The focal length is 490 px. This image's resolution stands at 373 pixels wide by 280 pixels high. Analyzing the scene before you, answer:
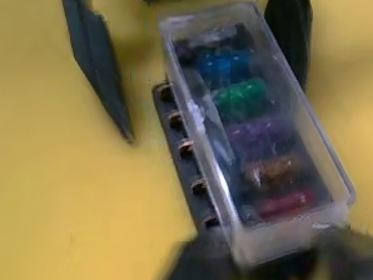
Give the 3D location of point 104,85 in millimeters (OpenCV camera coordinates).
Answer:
(-33, -22, 209)

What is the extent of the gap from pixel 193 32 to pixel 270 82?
40 millimetres

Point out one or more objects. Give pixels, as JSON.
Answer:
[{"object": "clear cover", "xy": [256, 147]}]

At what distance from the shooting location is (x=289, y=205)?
0.538 ft

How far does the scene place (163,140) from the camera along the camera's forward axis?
215mm

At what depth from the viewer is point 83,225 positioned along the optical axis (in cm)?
19.4

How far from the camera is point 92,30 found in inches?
8.43

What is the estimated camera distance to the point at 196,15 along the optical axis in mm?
209

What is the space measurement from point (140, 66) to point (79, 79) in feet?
0.094

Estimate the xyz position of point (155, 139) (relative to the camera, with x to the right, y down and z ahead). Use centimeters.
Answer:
(-1.3, 0.0, 21.5)

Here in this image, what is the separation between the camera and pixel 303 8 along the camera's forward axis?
211mm

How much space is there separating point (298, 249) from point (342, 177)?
2.9cm

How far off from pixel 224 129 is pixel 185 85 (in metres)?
0.025

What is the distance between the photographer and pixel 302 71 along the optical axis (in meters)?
0.206

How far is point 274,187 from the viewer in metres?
0.169
